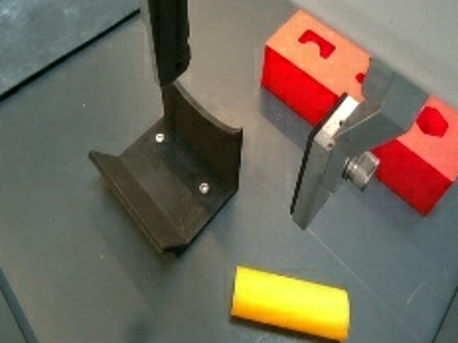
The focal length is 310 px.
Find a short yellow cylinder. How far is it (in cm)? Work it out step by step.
Position in the image: (293, 304)
Edge pixels: (234, 291), (348, 317)
Apparent size = sqrt((348 - 234)^2 + (317 - 291)^2) = 117 px
True size: about 9.8 cm
Depth = focal length * true size / apparent size = 310 * 9.8 / 117 = 26.0 cm
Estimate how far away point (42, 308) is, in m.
0.29
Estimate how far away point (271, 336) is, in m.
0.28
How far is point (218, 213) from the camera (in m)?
0.33
